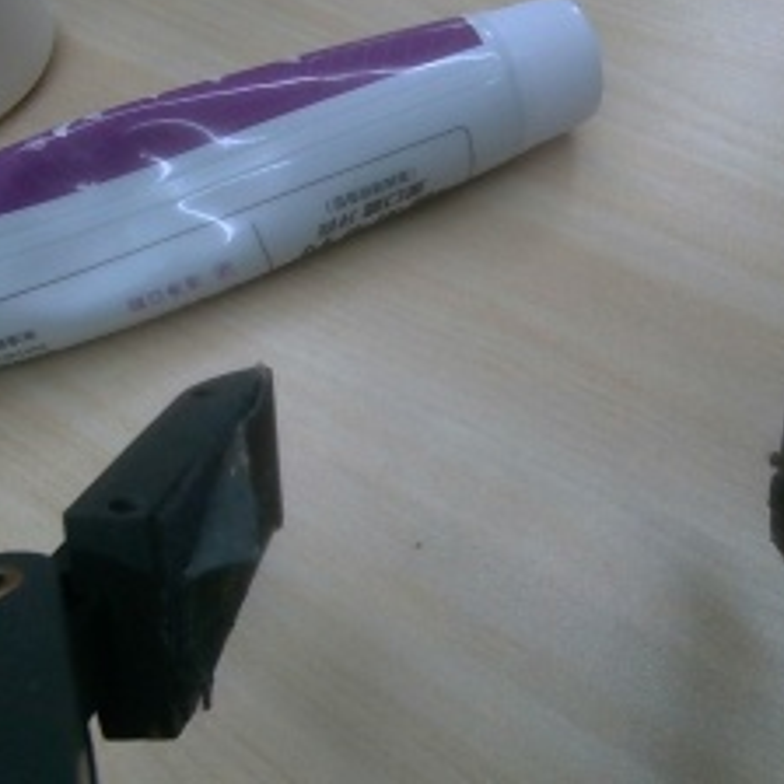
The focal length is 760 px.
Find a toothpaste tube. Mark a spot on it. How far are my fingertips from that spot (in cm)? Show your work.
Where the fingertips would meet: pixel (517, 408), depth ≈ 11.2 cm
Toothpaste tube: pixel (152, 173), depth ≈ 13.4 cm
Forward = object depth - fingertip depth = 13.4 - 11.2 = 2.2 cm
Right of the fingertips ≈ -6.3 cm
Down from the fingertips ≈ -4.0 cm
Straight-line distance = √(forward² + right² + down²) = √(2.2² + (-6.3)² + (-4.0)²) = 7.8 cm
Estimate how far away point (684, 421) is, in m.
0.136
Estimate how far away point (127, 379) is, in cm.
14.4
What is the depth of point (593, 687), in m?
0.114
